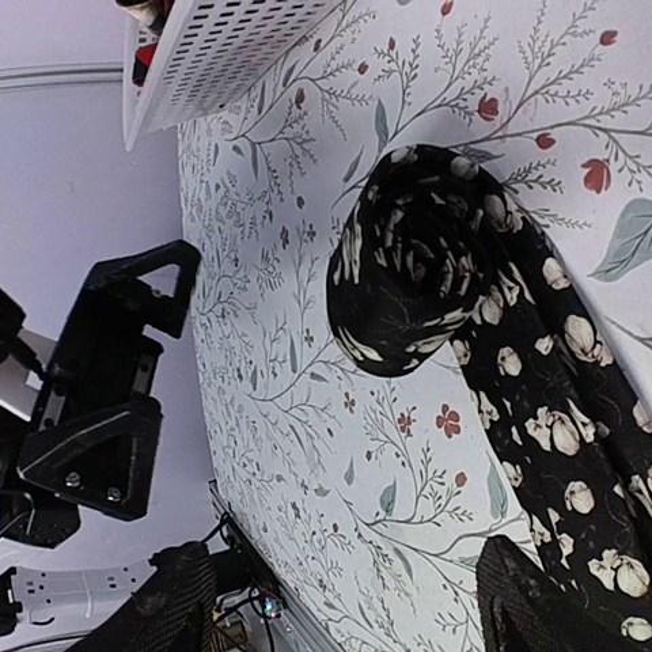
1. move needed by the fingertips to reach the black cloth at pixel (435, 265), gripper frame
35 mm right / 34 mm up / 102 mm forward
2. Looking down the gripper's axis, how far ahead of the tips is the white basket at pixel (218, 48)?
220 mm
3. What is the up/down distance the TCP must travel in the tool frame to align with the white basket?
134 mm up
4. In which lateral direction, left or right, does the white basket sit relative to the gripper?
left
